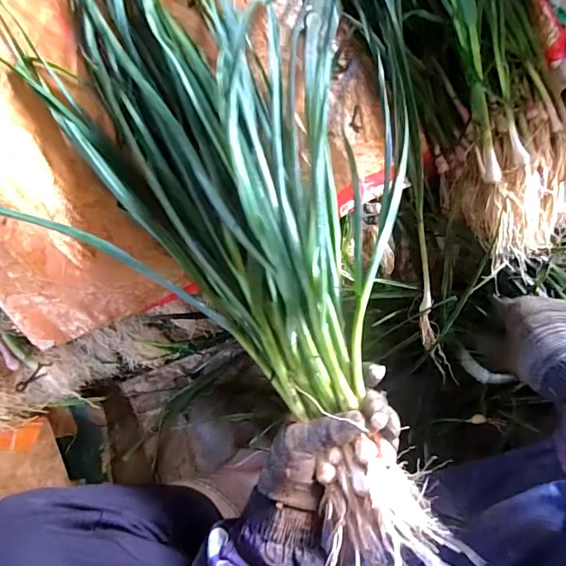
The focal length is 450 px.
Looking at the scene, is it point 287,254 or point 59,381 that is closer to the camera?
point 287,254

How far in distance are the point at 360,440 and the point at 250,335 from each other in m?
0.126

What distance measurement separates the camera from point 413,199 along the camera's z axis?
0.494 meters

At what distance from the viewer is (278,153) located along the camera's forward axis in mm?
392

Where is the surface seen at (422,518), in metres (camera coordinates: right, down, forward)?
(0.106, 0.179, 0.305)

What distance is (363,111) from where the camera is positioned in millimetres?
484

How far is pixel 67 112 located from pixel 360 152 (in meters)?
0.279

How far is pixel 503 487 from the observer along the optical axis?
48.5cm

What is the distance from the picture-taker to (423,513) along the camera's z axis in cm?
31.0

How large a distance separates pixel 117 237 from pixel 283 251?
0.575 feet

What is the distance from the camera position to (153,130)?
0.438m

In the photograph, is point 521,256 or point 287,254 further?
point 521,256

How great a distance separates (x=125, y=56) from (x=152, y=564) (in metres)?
0.444

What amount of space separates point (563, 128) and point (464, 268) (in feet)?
0.563

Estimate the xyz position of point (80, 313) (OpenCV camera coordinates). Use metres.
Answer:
(-0.190, 0.034, 0.456)

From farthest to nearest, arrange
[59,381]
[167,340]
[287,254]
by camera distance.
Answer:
1. [167,340]
2. [59,381]
3. [287,254]

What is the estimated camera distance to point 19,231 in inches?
17.36

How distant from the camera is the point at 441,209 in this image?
1.645 ft

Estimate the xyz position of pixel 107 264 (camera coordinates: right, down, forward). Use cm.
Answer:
(-15.8, -1.2, 44.3)

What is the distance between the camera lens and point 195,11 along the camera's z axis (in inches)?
19.44

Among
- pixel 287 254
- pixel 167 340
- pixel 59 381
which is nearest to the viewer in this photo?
pixel 287 254

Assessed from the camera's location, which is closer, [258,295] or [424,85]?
[258,295]

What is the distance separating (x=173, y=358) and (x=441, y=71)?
21.69 inches
